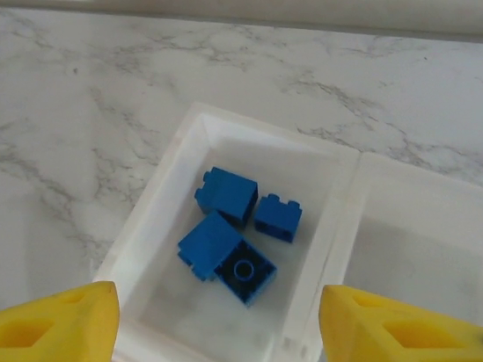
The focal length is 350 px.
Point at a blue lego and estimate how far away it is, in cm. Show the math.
Location: (276, 218)
Opposite edges: (257, 209), (298, 224)
Apparent size = √((298 - 257)² + (224 - 209)²) = 44 px
Real size ≈ 3.1 cm
Depth = focal length × real size / apparent size = 350 × 3.1 / 44 = 24.7 cm
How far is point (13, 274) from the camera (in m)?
0.294
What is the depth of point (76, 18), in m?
0.431
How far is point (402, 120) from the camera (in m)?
0.311
